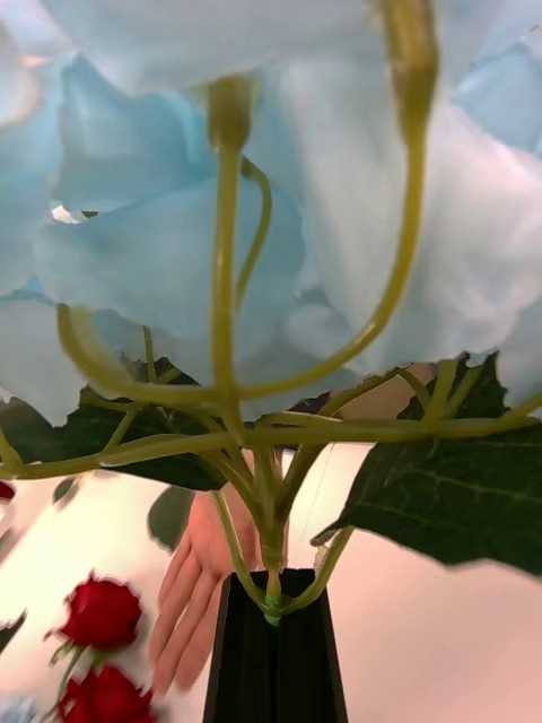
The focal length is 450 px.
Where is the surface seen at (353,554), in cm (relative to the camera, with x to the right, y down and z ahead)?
(8.9, 19.2, 44.5)

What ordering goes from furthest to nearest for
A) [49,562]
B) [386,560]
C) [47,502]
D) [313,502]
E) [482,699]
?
[47,502], [49,562], [313,502], [386,560], [482,699]

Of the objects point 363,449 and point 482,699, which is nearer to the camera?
point 482,699

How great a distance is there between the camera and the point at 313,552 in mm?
461

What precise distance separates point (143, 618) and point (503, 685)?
34.6cm

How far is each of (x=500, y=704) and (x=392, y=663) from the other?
7.9 cm

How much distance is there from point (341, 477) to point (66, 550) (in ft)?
1.263

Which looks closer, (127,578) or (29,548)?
(127,578)

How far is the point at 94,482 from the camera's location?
2.217ft

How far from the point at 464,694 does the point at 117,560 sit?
1.304 ft

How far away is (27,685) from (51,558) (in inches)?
5.91

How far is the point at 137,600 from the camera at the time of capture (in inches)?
18.77

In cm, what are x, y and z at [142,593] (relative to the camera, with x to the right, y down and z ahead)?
(-14.0, 26.3, 50.2)

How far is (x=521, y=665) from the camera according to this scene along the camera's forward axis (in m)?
0.334

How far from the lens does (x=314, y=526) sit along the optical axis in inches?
19.00

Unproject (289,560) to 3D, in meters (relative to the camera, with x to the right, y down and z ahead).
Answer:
(0.025, 0.208, 0.466)

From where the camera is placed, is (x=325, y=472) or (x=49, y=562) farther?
(x=49, y=562)

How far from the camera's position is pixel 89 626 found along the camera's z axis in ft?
1.425

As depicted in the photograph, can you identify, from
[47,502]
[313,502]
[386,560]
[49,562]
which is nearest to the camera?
[386,560]

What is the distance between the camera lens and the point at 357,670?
370 mm

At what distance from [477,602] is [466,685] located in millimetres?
62

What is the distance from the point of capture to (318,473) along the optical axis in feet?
1.742

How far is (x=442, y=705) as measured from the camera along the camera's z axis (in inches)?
13.14
